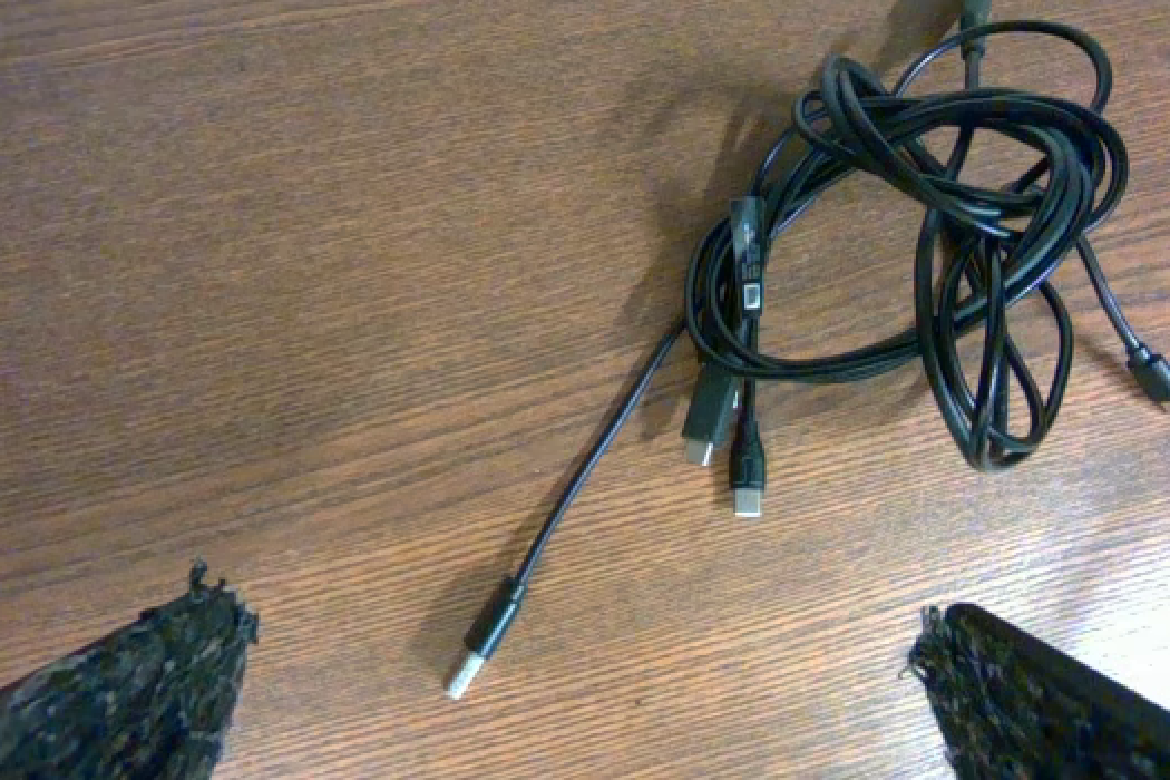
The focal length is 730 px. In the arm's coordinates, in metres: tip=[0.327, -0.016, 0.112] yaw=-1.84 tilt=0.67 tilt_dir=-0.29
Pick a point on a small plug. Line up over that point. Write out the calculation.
Small plug: at (1157, 377)
Spot straight below the gripper: (591, 580)
Error right in the image ≈ 0.179 m
Error up in the image ≈ 0.062 m
Image right, in the arm's axes = (cos(yaw), sin(yaw)) = (cos(-1.84), sin(-1.84)) = (-0.266, -0.964)
Image up, in the arm's axes = (-sin(yaw), cos(yaw)) = (0.964, -0.266)
Move = error right × image right + error up × image up = 0.179 × (-0.266, -0.964) + 0.062 × (0.964, -0.266) = (0.012, -0.189) m
Target = tip + move = (0.327, -0.016) + (0.012, -0.189) = (0.339, -0.205) m
Length of the move = √(0.012² + (-0.189)²) = 0.189 m
Lined up already (within 0.02 m)? 0.189 ≥ 0.02, so no
